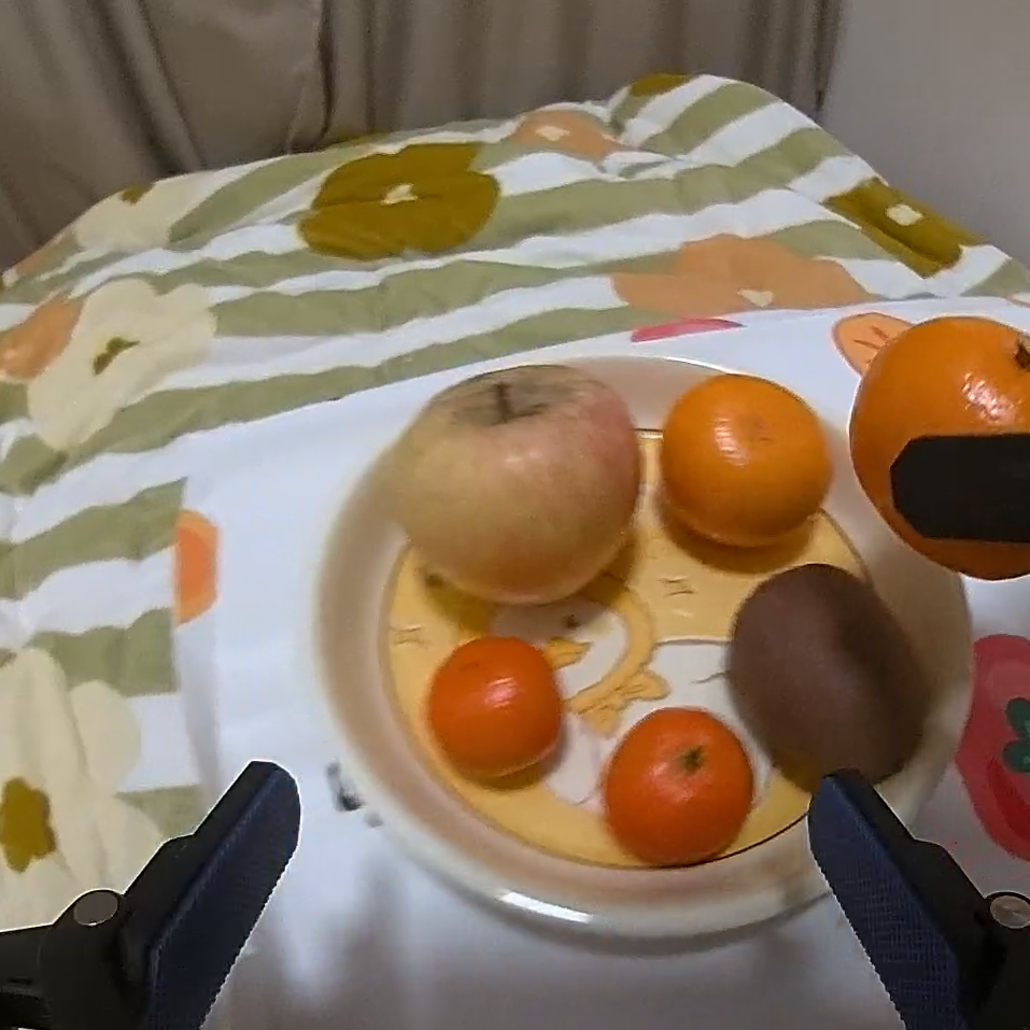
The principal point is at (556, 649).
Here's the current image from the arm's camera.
Q1. Report the vector from the camera to the kiwi as three numbers in centimetres, with axes x right, y down, z forward.
A1. (6.9, 2.2, 15.6)

Q2. x, y, z in centimetres of the apple relative to the camera (x right, y down, z forward)?
A2. (-0.9, -2.6, 16.2)

